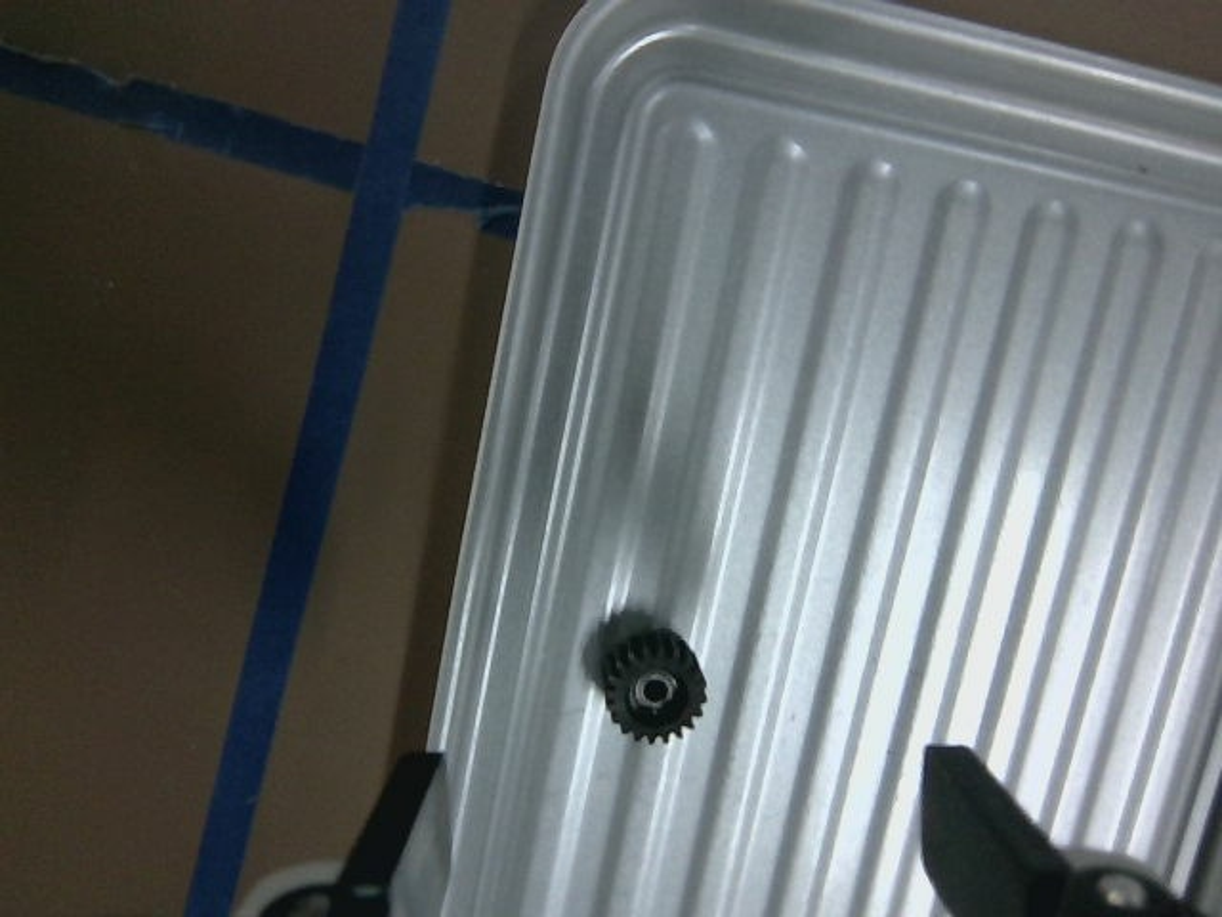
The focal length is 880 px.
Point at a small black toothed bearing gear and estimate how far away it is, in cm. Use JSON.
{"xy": [652, 669], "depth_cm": 18.2}
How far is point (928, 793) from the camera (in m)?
0.142
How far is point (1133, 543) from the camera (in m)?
0.198
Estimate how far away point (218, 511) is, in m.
0.183
